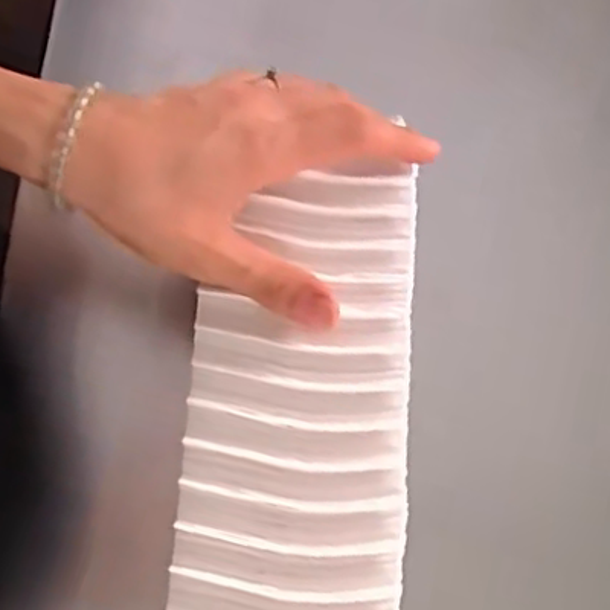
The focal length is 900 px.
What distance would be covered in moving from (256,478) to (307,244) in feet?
0.342

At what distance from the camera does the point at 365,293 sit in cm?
40.2

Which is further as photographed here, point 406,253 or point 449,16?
point 449,16

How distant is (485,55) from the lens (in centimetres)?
58.2

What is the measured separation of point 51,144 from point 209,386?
0.119 m

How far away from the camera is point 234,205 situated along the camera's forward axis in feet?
1.237

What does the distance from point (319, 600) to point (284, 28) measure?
35.3cm

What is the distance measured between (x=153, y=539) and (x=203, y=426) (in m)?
0.387

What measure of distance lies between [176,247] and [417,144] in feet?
0.386

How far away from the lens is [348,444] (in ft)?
1.271

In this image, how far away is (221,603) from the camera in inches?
14.74

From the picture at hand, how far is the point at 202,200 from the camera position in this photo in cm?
37.3

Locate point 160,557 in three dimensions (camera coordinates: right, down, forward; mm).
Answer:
(-113, 201, 740)

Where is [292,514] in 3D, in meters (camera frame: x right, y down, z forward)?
(-0.005, 0.087, 0.381)

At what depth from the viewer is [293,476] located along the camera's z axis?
15.15 inches

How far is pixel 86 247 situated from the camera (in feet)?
1.847

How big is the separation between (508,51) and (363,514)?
0.341 m

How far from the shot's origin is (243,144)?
14.81 inches

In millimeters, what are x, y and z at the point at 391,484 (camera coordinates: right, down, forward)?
(37, 75, 383)
